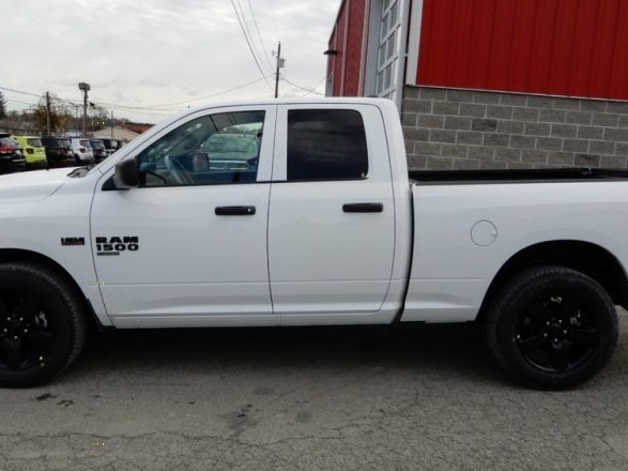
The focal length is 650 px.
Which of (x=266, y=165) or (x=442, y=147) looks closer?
(x=266, y=165)

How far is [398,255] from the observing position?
418cm

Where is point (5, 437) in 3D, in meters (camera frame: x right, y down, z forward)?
(-1.69, 1.11, 3.55)

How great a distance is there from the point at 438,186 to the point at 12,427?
2921mm

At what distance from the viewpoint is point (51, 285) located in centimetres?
405

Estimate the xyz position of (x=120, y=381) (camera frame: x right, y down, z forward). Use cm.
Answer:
(-130, 98, 435)

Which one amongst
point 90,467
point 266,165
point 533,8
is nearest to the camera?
point 90,467

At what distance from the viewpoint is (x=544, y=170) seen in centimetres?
564

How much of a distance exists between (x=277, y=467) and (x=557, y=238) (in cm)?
229

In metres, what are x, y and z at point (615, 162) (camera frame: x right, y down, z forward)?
(4.01, -0.98, 8.68)

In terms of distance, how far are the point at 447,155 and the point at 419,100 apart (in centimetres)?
83

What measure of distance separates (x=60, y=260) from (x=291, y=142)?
5.41ft

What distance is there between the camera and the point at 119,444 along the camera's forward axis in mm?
3495

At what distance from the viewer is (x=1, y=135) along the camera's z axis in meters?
23.3

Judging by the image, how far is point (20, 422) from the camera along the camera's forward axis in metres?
3.73

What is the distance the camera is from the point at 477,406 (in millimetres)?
4063

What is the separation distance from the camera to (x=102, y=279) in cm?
412

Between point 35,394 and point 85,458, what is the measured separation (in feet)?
3.26

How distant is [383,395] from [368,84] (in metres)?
10.2

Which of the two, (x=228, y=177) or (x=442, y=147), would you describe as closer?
(x=228, y=177)

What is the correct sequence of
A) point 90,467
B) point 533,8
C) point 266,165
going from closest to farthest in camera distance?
1. point 90,467
2. point 266,165
3. point 533,8

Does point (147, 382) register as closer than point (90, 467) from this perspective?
No

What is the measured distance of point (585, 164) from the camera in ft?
28.5
